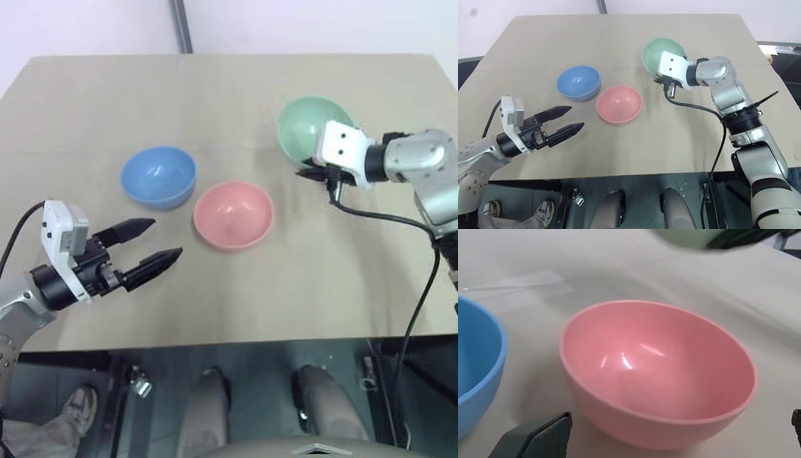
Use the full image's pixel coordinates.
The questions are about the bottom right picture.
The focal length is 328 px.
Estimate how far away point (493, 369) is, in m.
0.176
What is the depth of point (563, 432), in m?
0.094
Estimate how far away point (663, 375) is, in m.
0.286
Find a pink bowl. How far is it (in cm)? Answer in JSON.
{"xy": [657, 371], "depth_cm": 28.8}
